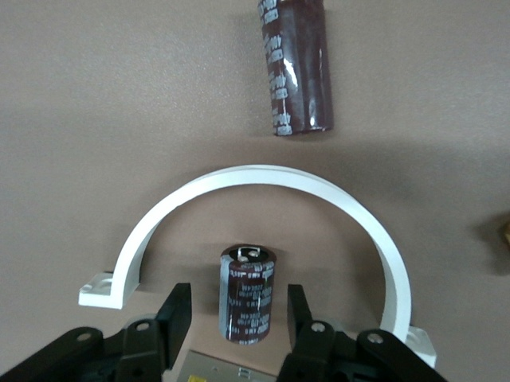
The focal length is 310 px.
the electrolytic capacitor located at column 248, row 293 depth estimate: 159 mm.
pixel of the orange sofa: Not visible.
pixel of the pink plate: Pink plate not found.
